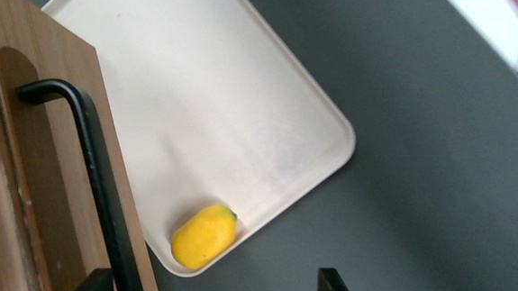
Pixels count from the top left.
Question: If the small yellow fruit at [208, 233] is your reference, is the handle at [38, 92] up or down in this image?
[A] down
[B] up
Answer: B

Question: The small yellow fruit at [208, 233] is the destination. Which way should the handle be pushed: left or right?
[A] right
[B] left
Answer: A

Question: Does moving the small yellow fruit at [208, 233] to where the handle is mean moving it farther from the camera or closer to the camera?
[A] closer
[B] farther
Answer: A

